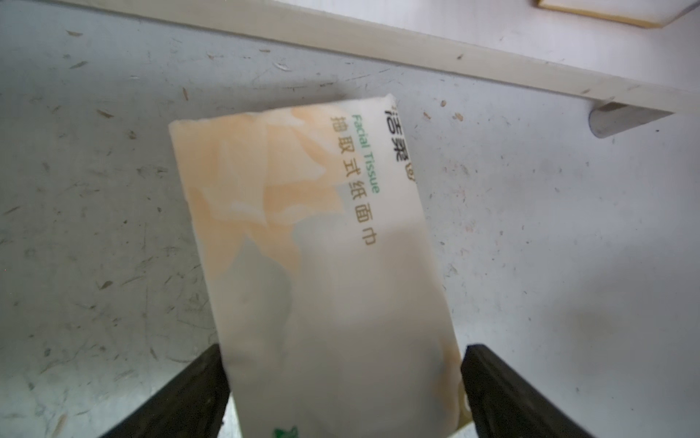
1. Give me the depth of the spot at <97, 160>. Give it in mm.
117 mm.
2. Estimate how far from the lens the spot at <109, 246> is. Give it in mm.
115 mm.
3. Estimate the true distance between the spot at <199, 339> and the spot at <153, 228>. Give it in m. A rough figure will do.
0.06 m.
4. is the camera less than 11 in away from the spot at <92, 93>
Yes.
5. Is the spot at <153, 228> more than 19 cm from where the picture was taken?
No.
